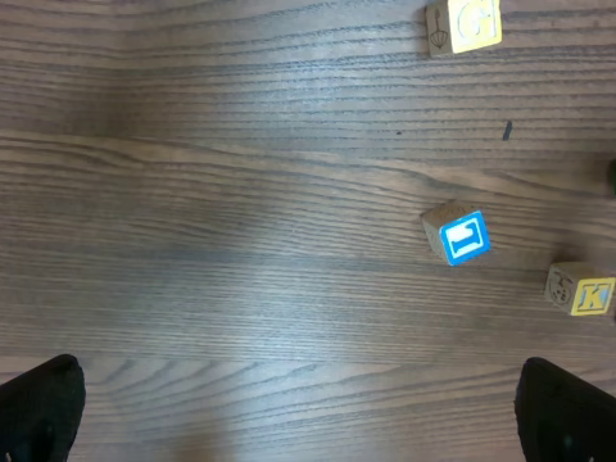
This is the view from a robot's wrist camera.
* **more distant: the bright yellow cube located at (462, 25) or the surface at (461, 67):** The surface at (461, 67)
